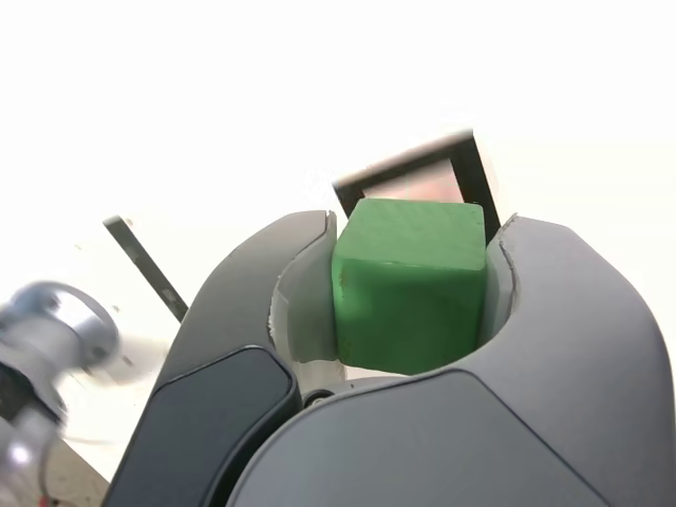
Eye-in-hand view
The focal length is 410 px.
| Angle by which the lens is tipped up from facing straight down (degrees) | 32 |
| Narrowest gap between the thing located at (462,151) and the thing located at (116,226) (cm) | 17 |
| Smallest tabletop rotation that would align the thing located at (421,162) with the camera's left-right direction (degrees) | 24 |
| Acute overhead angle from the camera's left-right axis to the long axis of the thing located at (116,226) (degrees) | 64 |
